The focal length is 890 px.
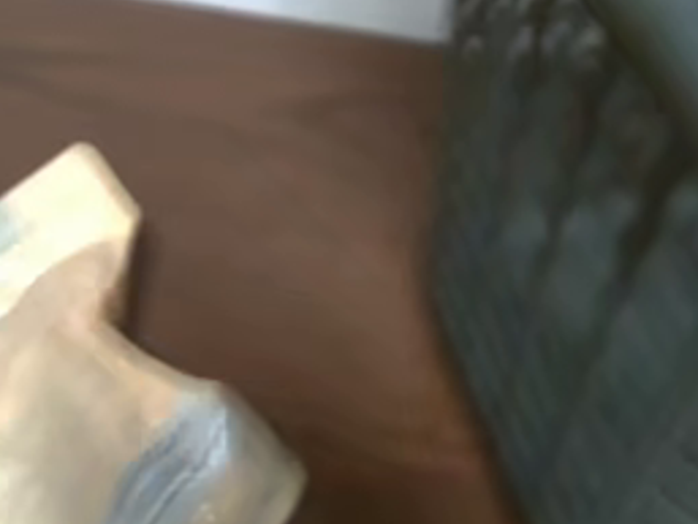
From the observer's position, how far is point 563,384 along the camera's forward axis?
0.949 ft

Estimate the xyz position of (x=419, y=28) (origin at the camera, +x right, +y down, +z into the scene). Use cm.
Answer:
(5.2, -16.9, 63.5)

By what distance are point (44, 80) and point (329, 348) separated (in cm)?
26.8

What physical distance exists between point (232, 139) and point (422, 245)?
0.137m

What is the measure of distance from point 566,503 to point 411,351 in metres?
0.148

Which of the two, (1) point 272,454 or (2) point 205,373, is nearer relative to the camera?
(1) point 272,454

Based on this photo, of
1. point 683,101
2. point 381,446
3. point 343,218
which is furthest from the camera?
point 343,218

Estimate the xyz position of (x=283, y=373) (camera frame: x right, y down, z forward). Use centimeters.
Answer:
(-3.1, 5.4, 43.2)

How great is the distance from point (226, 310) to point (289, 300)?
0.033m

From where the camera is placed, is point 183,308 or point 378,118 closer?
point 183,308

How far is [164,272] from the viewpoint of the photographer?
46.7 cm

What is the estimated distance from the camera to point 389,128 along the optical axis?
1.863 ft

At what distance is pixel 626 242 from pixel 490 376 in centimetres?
14.8

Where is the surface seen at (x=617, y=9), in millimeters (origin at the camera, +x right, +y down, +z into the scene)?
(56, -53, 181)

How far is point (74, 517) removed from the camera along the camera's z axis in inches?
13.59

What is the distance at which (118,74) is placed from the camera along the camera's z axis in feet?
1.884

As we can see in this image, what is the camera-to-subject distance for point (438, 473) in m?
0.403

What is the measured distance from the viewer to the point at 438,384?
1.435 feet

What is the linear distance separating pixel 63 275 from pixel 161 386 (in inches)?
3.38

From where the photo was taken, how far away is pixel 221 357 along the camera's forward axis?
0.436m

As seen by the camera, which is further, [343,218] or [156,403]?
[343,218]

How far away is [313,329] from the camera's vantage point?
17.80 inches

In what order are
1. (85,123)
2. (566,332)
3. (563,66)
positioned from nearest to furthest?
(563,66) < (566,332) < (85,123)
